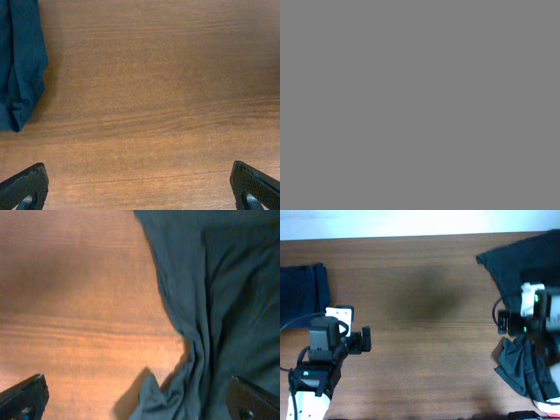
<question>The fabric at pixel (245, 297) and the spot at pixel (249, 277): distance, in centimetres? Round it.</question>
<answer>~4 cm</answer>
<question>Please tell me the depth of the fabric at pixel (245, 297) as seen from the camera. Give it in centimetres. Round it.</question>
<answer>~34 cm</answer>
<question>Which has more distance from the camera: the spot at pixel (40, 386) or the spot at pixel (249, 277)?</question>
<answer>The spot at pixel (249, 277)</answer>
